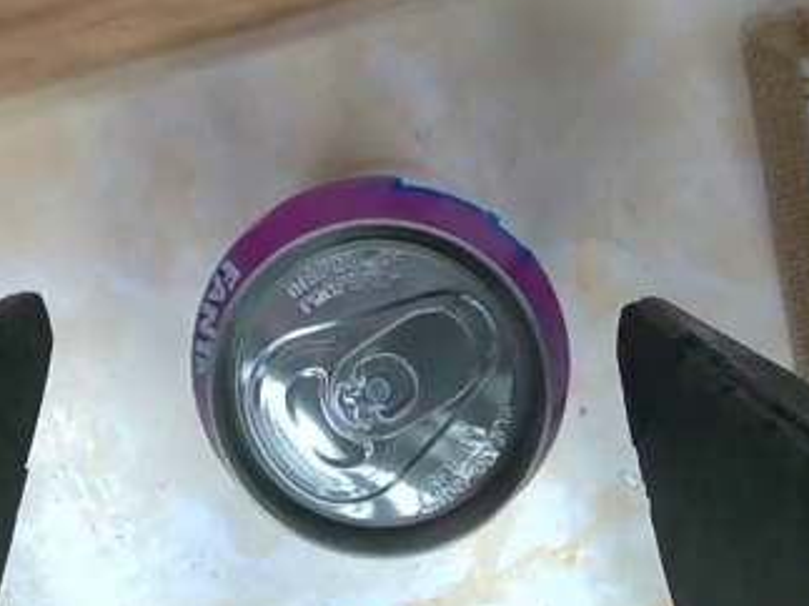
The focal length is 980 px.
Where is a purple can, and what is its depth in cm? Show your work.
Location: (379, 334)
Edges: (247, 230), (511, 494)
Apparent size = sqrt((511 - 247)**2 + (494 - 230)**2) = 373 px
Real size ~ 6.0 cm
Distance = focal length * real size / apparent size = 980 * 6.0 / 373 = 15.8 cm
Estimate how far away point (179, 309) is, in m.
0.27
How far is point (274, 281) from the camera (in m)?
0.15
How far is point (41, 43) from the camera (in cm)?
21.7
